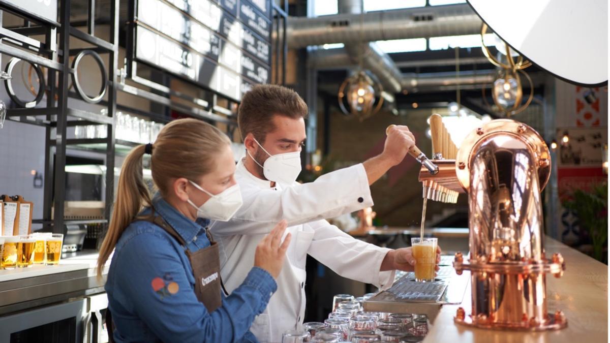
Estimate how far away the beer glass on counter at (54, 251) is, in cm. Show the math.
Endpoints: (55, 233), (52, 264)
Physical span ≈ 14.0 cm
Span in the image = √((55 - 52)² + (264 - 233)²) = 31 px
Focal length ≈ 620 px
Depth = focal length · physical span / span in the image = 620 · 14.0 / 31 = 280.0 cm
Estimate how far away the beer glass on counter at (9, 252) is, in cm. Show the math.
Endpoints: (11, 236), (8, 268)
Physical span ≈ 13.6 cm
Span in the image = √((11 - 8)² + (268 - 236)²) = 32 px
Depth = focal length · physical span / span in the image = 620 · 13.6 / 32 = 263.5 cm
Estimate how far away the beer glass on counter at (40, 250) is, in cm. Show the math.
Endpoints: (42, 232), (42, 263)
Physical span ≈ 14.0 cm
Span in the image = 263 - 232 = 31 px
Depth = focal length · physical span / span in the image = 620 · 14.0 / 31 = 280.0 cm
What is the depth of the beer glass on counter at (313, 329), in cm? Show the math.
Endpoints: (310, 336), (325, 325)
Physical span ≈ 5.0 cm
Span in the image = √((325 - 310)² + (336 - 325)²) = 19 px
Depth = focal length · physical span / span in the image = 620 · 5.0 / 19 = 163.2 cm
